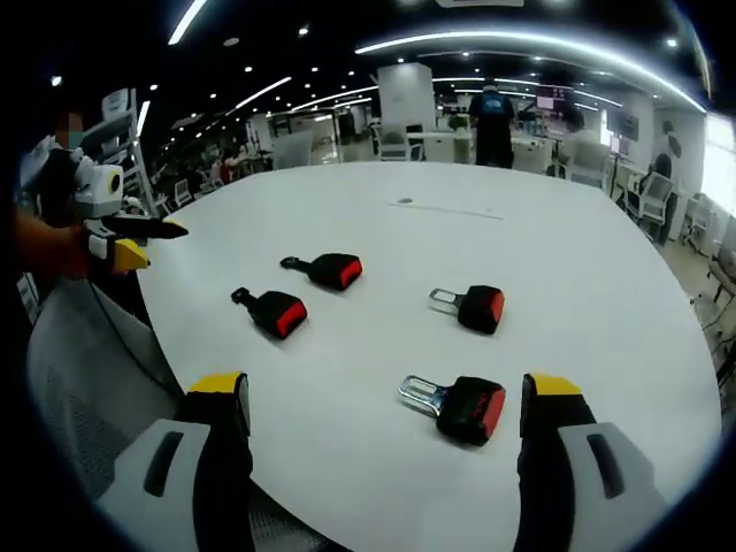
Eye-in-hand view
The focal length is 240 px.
Q1. What's the camera depth reading for pixel (277,183)?
[A] 4.1 feet
[B] 2.6 feet
A1. [A] 4.1 feet

Q2. Work out how far pixel (300,167) is from the camera's viewpoint.
[A] 1.3 feet
[B] 11.0 feet
[C] 5.4 feet
[D] 2.7 feet
A2. [C] 5.4 feet

Q3. At what distance from the camera does pixel (457,122) appear?
[A] 15.1 feet
[B] 8.6 feet
A3. [B] 8.6 feet

Q4. Measured from the camera, is pixel (251,243) farther than pixel (462,296)?
[A] No
[B] Yes
A4. [B] Yes

Q5. Which is the closer of the two, pixel (447,96) or pixel (389,166)?
[A] pixel (447,96)
[B] pixel (389,166)
A5. [B] pixel (389,166)

